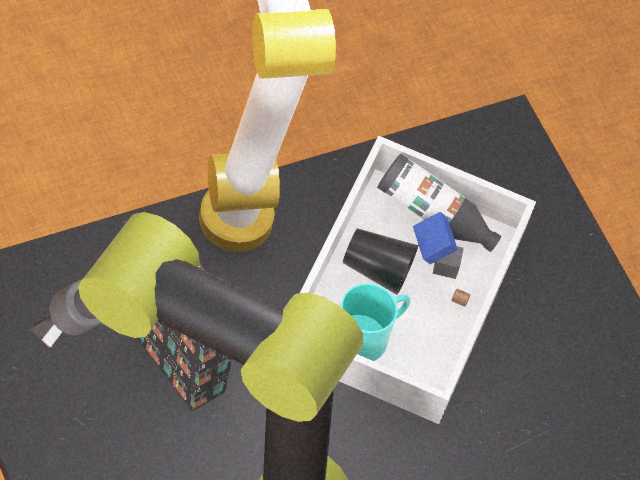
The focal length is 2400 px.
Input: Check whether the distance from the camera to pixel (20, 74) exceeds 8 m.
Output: No
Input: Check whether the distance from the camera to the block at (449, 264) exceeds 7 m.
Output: No
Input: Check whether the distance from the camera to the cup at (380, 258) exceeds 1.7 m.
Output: Yes
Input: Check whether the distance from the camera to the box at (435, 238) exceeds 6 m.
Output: No
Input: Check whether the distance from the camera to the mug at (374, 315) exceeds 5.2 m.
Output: No
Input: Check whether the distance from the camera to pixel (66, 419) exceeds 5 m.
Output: No
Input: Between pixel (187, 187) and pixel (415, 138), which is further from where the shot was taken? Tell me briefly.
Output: Looks like pixel (187, 187).
